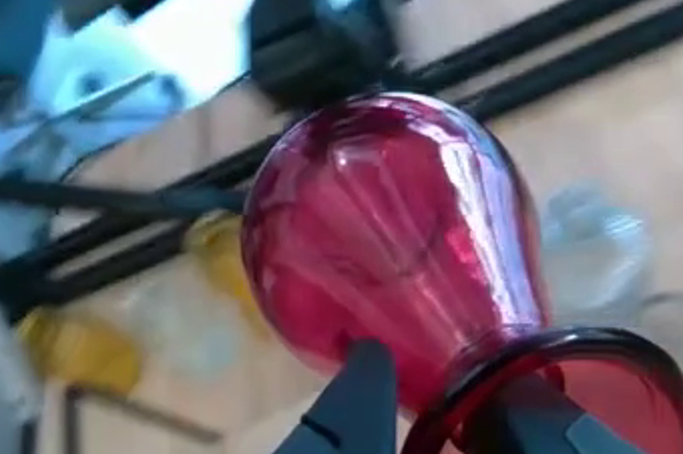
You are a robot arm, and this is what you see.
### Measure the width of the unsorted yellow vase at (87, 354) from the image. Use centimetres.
I'd put it at 5.7 cm.

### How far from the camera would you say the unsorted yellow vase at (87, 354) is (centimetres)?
Roughly 52.1 cm from the viewpoint.

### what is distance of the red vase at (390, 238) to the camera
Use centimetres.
11.7 cm from the camera.

